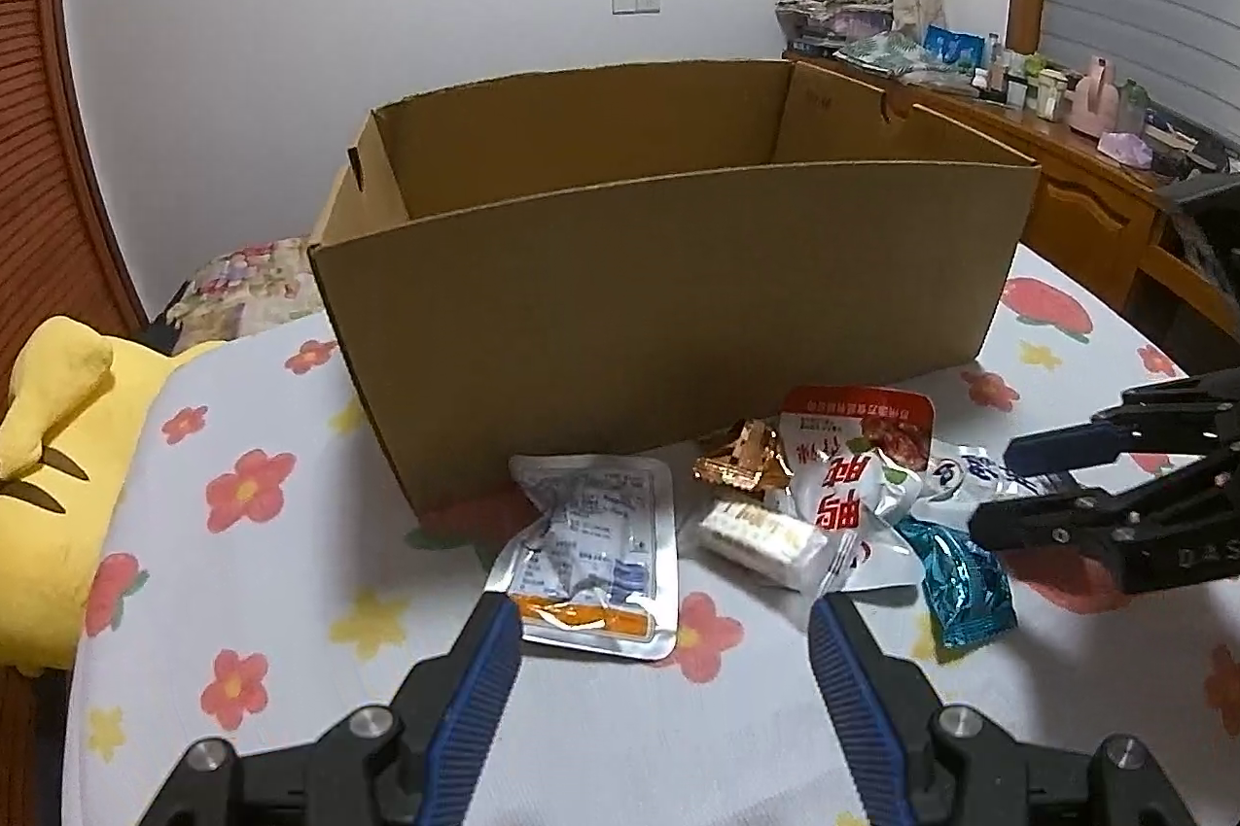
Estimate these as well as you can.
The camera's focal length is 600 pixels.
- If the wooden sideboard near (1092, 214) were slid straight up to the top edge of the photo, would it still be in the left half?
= no
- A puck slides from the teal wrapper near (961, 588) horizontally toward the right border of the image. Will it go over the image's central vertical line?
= no
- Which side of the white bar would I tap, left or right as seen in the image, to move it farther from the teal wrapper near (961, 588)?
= right
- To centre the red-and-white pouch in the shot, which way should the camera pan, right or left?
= right
